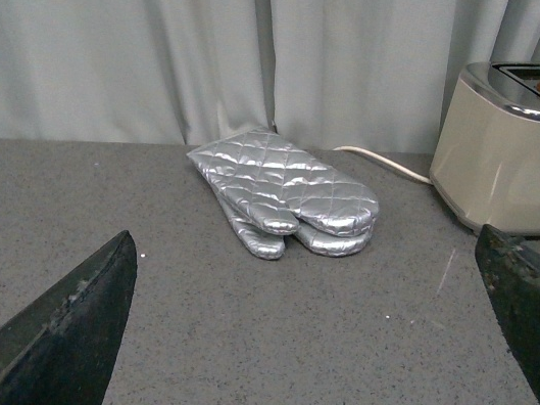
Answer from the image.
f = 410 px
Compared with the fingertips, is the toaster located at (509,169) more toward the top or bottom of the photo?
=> The toaster located at (509,169) is closer to the top edge than the fingertips.
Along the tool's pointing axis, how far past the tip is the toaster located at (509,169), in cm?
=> About 31.3 cm.
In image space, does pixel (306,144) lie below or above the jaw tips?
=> In the image, pixel (306,144) is above the jaw tips.
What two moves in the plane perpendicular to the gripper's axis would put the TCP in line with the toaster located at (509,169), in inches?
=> You'd move 10.5 in right and 6.5 in down.
